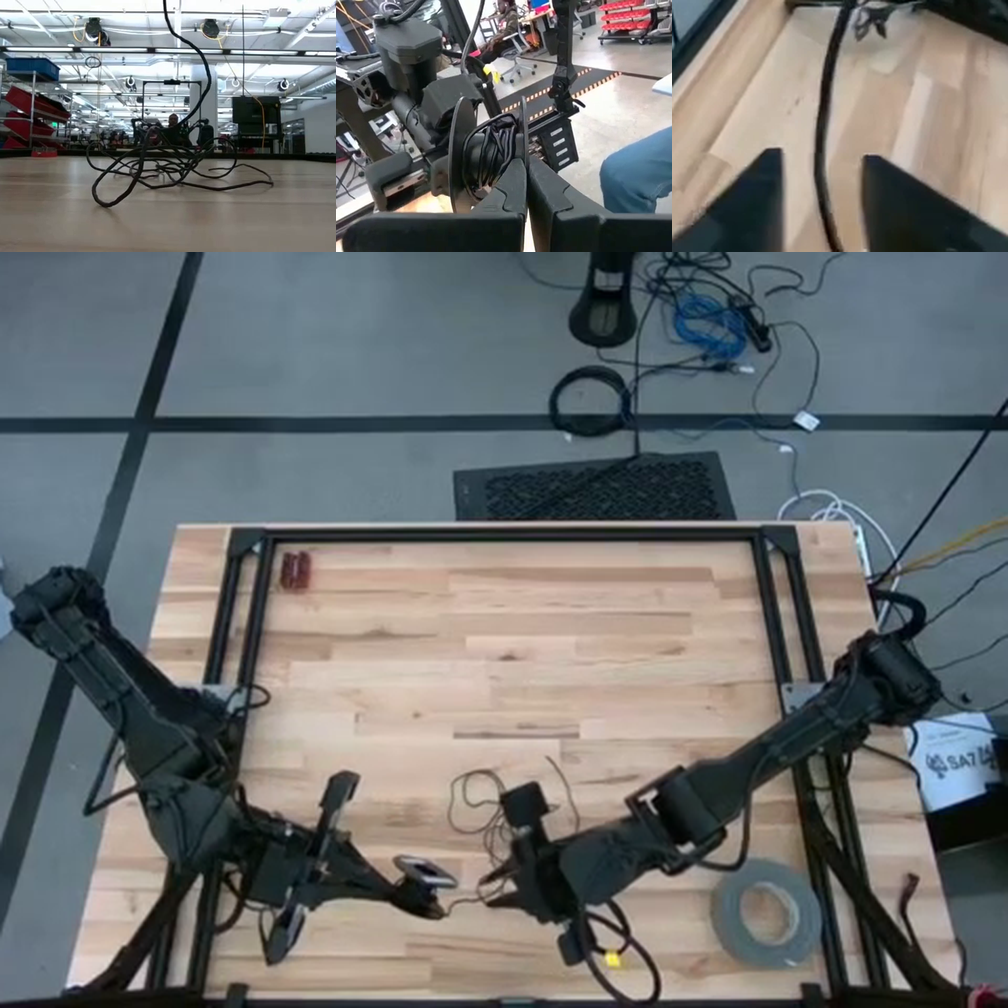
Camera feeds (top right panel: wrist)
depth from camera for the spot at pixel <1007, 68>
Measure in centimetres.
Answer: 51 centimetres
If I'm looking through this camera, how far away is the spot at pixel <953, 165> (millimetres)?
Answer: 423 millimetres
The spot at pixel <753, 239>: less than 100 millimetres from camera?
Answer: yes
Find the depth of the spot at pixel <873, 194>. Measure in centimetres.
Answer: 10 centimetres
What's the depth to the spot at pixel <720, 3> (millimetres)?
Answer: 443 millimetres
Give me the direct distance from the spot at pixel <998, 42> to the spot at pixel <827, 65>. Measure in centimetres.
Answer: 21 centimetres
